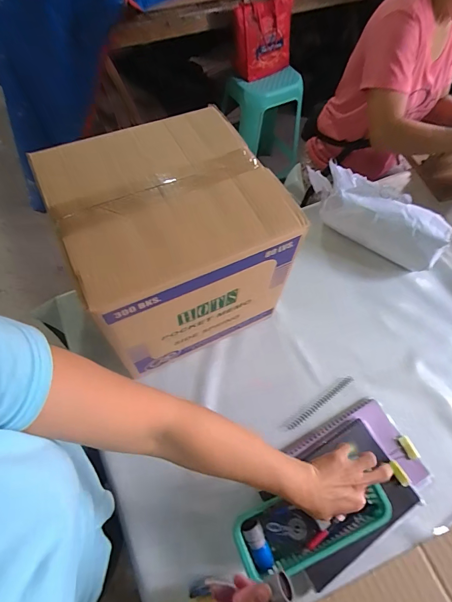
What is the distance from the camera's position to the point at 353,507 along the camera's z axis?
1.492 feet

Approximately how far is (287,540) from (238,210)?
49.0cm

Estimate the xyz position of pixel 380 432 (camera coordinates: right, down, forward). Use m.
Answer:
(0.279, 0.237, 0.619)

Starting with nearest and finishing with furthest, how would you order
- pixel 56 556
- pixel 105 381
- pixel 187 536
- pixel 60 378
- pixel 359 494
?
pixel 56 556
pixel 60 378
pixel 105 381
pixel 359 494
pixel 187 536

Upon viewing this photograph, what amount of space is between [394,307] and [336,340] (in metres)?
0.160

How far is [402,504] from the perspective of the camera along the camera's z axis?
1.827 feet

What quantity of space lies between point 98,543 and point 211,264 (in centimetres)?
40.4

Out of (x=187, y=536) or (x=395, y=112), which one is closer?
(x=187, y=536)

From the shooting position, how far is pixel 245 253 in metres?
0.440

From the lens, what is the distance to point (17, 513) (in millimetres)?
218

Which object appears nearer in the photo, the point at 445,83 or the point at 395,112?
the point at 395,112

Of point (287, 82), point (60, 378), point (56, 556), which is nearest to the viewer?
point (56, 556)

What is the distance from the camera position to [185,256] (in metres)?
0.433

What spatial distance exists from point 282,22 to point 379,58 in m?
1.163

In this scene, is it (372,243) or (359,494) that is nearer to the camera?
(359,494)

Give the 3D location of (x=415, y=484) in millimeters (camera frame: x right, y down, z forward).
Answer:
(322, 312, 582)

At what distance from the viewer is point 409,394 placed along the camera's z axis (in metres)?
0.683

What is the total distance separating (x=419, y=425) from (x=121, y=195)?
2.170 feet

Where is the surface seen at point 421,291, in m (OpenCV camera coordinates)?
(0.452, -0.021, 0.792)

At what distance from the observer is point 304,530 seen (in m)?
0.510

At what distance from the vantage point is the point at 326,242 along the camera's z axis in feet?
2.770

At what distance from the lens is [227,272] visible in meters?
0.456

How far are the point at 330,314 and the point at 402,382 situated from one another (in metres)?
0.197
